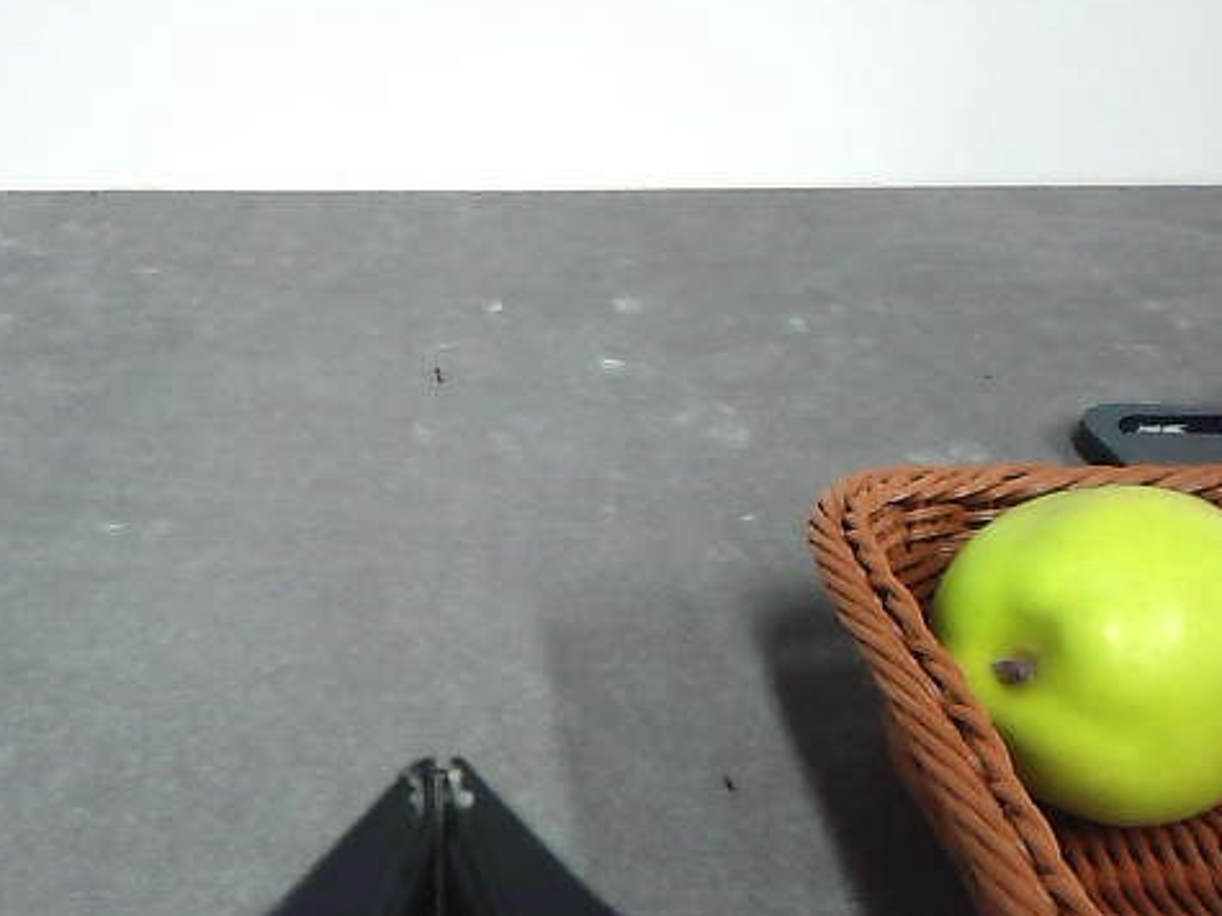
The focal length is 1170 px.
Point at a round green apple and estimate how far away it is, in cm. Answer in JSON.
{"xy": [1092, 611], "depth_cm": 23.1}
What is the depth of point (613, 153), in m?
0.723
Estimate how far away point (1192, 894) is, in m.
0.252
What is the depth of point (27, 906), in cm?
26.5
